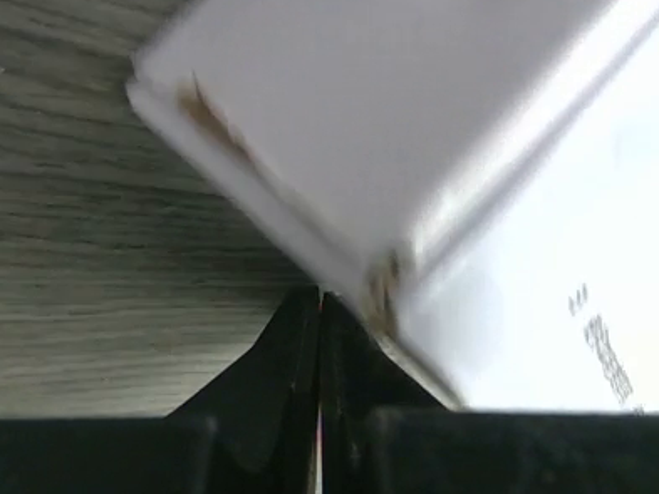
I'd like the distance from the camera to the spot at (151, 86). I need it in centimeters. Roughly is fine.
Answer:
10 cm.
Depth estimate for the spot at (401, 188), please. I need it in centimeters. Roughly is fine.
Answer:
8 cm.
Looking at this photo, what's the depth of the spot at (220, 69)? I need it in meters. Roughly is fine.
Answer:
0.10 m.
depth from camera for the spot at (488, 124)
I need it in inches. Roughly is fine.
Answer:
3 in.
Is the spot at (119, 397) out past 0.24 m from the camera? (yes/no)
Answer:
No.
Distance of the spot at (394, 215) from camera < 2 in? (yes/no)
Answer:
No.
